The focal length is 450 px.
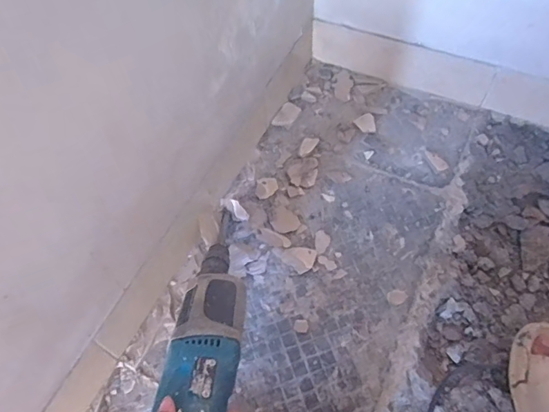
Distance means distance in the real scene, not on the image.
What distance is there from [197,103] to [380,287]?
0.398m

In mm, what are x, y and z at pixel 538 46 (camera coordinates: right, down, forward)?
(446, -269, 765)

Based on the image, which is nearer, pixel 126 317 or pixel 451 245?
pixel 126 317

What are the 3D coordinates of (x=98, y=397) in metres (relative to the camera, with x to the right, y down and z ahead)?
(-0.249, 0.270, 0.640)

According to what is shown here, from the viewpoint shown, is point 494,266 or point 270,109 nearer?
point 494,266

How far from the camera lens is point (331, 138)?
881mm

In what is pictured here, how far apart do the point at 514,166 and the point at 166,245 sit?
651 millimetres

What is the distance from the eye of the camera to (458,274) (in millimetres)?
733

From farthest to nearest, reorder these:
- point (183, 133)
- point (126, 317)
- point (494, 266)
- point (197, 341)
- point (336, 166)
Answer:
point (336, 166) → point (494, 266) → point (126, 317) → point (183, 133) → point (197, 341)

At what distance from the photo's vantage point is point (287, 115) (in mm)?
908

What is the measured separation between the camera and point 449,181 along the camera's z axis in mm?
824

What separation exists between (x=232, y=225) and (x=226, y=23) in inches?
12.98

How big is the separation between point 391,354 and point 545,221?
0.365m

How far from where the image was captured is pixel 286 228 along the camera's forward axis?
2.564 feet

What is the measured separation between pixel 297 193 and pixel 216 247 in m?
0.190

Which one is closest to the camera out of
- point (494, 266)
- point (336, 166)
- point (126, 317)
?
point (126, 317)

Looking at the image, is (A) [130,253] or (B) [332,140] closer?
(A) [130,253]

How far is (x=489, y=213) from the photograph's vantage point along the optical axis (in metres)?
0.807

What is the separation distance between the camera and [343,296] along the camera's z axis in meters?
0.713

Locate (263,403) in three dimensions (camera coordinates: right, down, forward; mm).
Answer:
(-16, 277, 636)

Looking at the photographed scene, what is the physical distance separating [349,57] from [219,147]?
1.257 feet

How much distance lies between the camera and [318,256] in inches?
29.60

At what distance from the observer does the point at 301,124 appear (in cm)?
89.9
